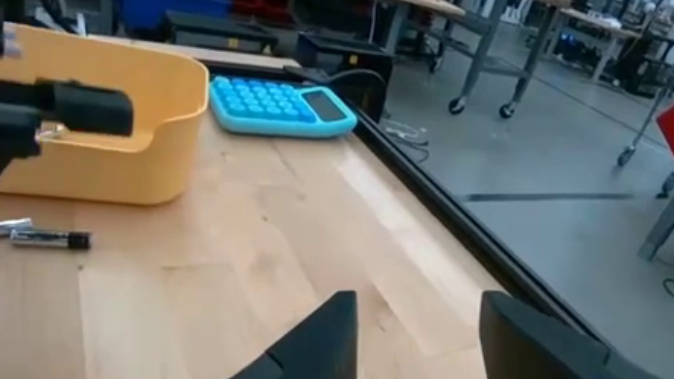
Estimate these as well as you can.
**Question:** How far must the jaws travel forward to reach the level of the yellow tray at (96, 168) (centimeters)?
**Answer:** 24.0

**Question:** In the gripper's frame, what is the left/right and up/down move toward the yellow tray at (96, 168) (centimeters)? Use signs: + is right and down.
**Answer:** [-20.5, 2.9]

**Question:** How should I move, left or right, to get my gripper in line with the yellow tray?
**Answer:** left

